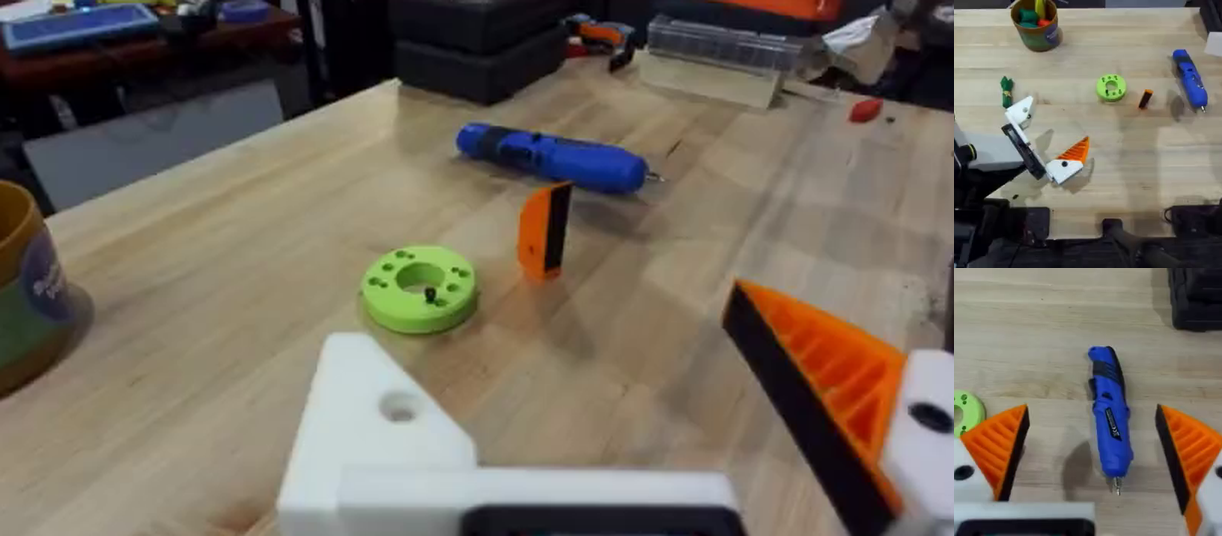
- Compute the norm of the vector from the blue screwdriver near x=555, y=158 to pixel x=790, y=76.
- 50.0 cm
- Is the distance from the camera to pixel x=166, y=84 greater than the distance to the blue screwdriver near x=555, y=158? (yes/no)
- Yes
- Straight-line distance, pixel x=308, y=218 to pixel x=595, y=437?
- 33.7 cm
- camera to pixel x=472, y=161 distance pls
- 62.8 cm
